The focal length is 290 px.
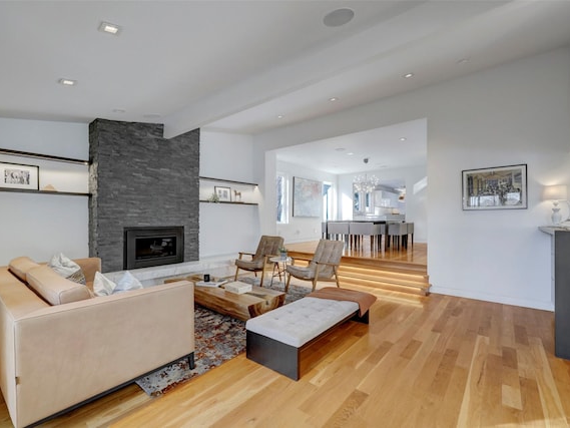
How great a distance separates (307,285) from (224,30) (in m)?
4.12

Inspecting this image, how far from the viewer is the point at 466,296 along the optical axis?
4398 mm

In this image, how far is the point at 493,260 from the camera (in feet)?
13.7

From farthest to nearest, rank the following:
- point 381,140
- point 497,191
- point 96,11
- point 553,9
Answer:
point 381,140 > point 497,191 > point 553,9 > point 96,11

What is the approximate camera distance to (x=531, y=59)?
12.8 feet

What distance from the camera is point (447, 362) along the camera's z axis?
2.50m

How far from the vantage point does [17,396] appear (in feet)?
5.29

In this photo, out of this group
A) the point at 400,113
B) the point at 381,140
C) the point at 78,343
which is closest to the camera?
the point at 78,343

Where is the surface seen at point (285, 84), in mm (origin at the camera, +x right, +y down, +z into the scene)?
(5, -1579, 3535)

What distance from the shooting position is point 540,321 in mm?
3425

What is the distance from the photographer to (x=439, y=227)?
4.67 metres

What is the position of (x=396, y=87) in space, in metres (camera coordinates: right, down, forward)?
(1.85, -2.09, 4.73)

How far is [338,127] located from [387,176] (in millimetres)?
4810

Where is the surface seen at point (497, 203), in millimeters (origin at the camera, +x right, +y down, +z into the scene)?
(3117, -148, 4138)

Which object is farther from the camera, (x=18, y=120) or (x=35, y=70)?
(x=18, y=120)

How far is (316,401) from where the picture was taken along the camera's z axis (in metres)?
2.01

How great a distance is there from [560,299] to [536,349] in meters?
0.56

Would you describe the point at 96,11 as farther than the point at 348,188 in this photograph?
No

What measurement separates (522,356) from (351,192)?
883cm

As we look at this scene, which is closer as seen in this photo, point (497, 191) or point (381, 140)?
point (497, 191)

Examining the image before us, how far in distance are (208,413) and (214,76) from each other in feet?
11.6

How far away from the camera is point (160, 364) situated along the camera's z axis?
2.22m

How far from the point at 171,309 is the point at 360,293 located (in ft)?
6.97
